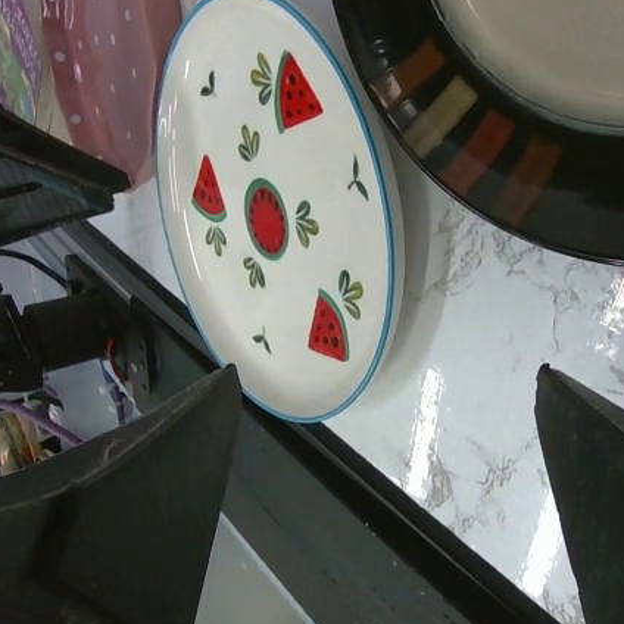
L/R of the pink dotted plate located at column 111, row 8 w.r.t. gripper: left
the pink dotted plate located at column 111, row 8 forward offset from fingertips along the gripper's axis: 301 mm
